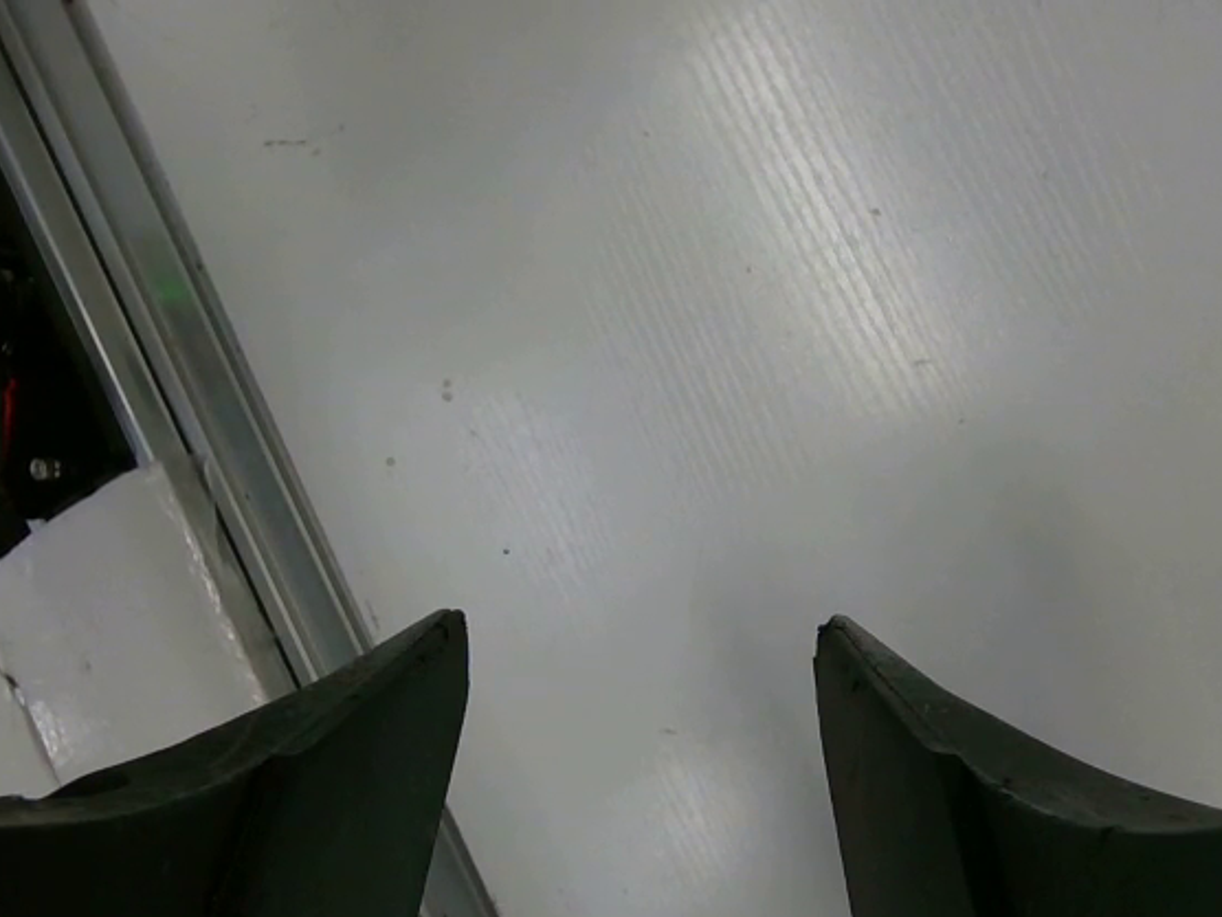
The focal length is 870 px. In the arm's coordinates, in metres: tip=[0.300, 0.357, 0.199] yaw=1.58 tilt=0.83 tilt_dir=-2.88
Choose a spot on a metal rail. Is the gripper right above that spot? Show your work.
Metal rail: at (45, 89)
Spot straight below the gripper: (788, 540)
Error right in the image ≈ -0.349 m
Error up in the image ≈ 0.203 m
Image right, in the arm's axes = (cos(yaw), sin(yaw)) = (cos(1.58), sin(1.58)) = (-0.009, 1.000)
Image up, in the arm's axes = (-sin(yaw), cos(yaw)) = (-1.000, -0.009)
Move = error right · image right + error up · image up = -0.349 · (-0.009, 1.000) + 0.203 · (-1.000, -0.009) = (-0.200, -0.351) m
New position = tip + move = (0.300, 0.357) + (-0.200, -0.351) = (0.100, 0.006) m
Distance to move = √((-0.200)² + (-0.351)²) = 0.404 m
Lined up (within 0.02 m)? 0.404 ≥ 0.02, so no
